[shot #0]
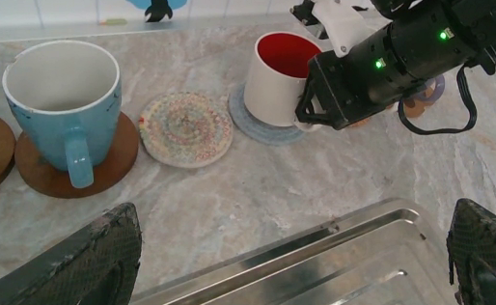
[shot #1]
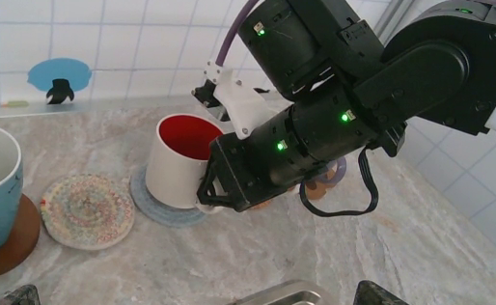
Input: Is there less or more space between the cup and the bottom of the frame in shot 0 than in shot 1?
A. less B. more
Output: B
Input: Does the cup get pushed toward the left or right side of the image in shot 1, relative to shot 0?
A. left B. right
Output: A
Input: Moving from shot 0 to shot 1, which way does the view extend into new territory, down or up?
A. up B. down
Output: A
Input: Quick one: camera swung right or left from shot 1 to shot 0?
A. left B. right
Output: A
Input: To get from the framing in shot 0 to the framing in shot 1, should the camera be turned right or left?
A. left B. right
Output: B
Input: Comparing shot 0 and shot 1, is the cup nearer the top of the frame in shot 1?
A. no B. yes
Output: A
